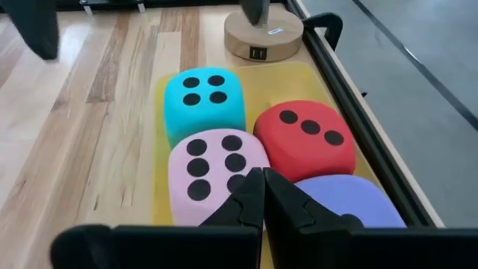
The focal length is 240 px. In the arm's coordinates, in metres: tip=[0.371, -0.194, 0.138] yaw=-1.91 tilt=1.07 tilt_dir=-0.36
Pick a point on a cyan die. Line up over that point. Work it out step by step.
Cyan die: at (203, 93)
Spot straight below the gripper: (245, 260)
Gap right in the image ≈ -0.045 m
Gap up in the image ≈ 0.130 m
Image right, in the arm's axes = (cos(yaw), sin(yaw)) = (cos(-1.91), sin(-1.91)) = (-0.333, -0.943)
Image up, in the arm's axes = (-sin(yaw), cos(yaw)) = (0.943, -0.333)
Move = gap right · image right + gap up · image up = -0.045 · (-0.333, -0.943) + 0.130 · (0.943, -0.333) = (0.138, -0.001) m
New position = tip + move = (0.371, -0.194) + (0.138, -0.001) = (0.509, -0.195) m
Distance to move = √(0.138² + (-0.001)²) = 0.138 m
Already lined up (within 0.02 m)? 0.138 ≥ 0.02, so no
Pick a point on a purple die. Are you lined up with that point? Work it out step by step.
Purple die: at (344, 193)
Spot straight below the gripper: (245, 260)
Gap right in the image ≈ 0.069 m
Gap up in the image ≈ 0.027 m
Image right, in the arm's axes = (cos(yaw), sin(yaw)) = (cos(-1.91), sin(-1.91)) = (-0.333, -0.943)
Image up, in the arm's axes = (-sin(yaw), cos(yaw)) = (0.943, -0.333)
Move = gap right · image right + gap up · image up = 0.069 · (-0.333, -0.943) + 0.027 · (0.943, -0.333) = (0.002, -0.074) m
New position = tip + move = (0.371, -0.194) + (0.002, -0.074) = (0.373, -0.268) m
Distance to move = √(0.002² + (-0.074)²) = 0.074 m
Lined up (within 0.02 m)? 0.074 ≥ 0.02, so no
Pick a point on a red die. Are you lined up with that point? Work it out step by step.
Red die: at (301, 129)
Spot straight below the gripper: (245, 260)
Gap right in the image ≈ 0.046 m
Gap up in the image ≈ 0.086 m
Image right, in the arm's axes = (cos(yaw), sin(yaw)) = (cos(-1.91), sin(-1.91)) = (-0.333, -0.943)
Image up, in the arm's axes = (-sin(yaw), cos(yaw)) = (0.943, -0.333)
Move = gap right · image right + gap up · image up = 0.046 · (-0.333, -0.943) + 0.086 · (0.943, -0.333) = (0.066, -0.072) m
New position = tip + move = (0.371, -0.194) + (0.066, -0.072) = (0.437, -0.266) m
Distance to move = √(0.066² + (-0.072)²) = 0.098 m
Lined up (within 0.02 m)? 0.098 ≥ 0.02, so no
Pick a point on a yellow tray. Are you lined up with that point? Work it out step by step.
Yellow tray: at (278, 83)
Spot straight below the gripper: (245, 260)
Gap right in the image ≈ 0.052 m
Gap up in the image ≈ 0.246 m
Image right, in the arm's axes = (cos(yaw), sin(yaw)) = (cos(-1.91), sin(-1.91)) = (-0.333, -0.943)
Image up, in the arm's axes = (-sin(yaw), cos(yaw)) = (0.943, -0.333)
Move = gap right · image right + gap up · image up = 0.052 · (-0.333, -0.943) + 0.246 · (0.943, -0.333) = (0.215, -0.131) m
New position = tip + move = (0.371, -0.194) + (0.215, -0.131) = (0.586, -0.325) m
Distance to move = √(0.215² + (-0.131)²) = 0.252 m
Lined up (within 0.02 m)? 0.252 ≥ 0.02, so no
